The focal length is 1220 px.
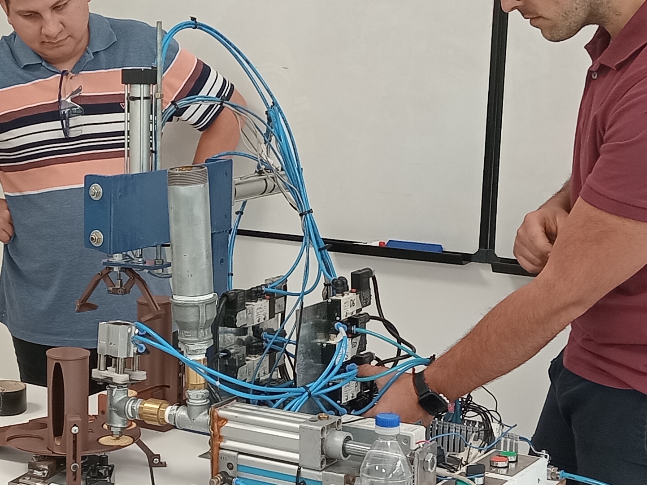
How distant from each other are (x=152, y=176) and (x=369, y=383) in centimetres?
52

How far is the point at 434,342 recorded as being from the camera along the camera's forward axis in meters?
3.06

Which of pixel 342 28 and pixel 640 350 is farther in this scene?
pixel 342 28

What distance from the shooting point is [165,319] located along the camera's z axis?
2052 mm

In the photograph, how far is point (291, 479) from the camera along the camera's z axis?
5.99ft

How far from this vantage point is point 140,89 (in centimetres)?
189

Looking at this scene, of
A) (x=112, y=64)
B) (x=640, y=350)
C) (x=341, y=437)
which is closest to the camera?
(x=341, y=437)

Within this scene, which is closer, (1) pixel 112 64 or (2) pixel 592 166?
(2) pixel 592 166

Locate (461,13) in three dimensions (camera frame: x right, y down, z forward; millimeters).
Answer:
(308, -525, 2928)

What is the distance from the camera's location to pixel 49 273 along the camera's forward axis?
9.11ft

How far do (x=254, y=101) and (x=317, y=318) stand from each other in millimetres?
1295

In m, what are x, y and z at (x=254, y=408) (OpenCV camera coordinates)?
(-0.10, 0.25, 1.85)

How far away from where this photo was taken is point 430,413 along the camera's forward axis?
194 cm

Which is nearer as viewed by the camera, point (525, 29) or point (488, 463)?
point (488, 463)

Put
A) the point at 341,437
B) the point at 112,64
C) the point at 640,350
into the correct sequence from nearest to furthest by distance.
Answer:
the point at 341,437
the point at 640,350
the point at 112,64

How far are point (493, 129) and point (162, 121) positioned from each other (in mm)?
1104

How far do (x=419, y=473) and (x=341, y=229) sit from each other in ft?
4.66

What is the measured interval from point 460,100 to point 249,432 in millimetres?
1359

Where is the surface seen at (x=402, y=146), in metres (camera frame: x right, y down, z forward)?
(0.19, -0.23, 3.04)

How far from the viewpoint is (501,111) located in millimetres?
2919

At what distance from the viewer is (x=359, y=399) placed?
81.0 inches

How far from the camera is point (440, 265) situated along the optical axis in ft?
9.94

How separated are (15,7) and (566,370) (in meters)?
1.41
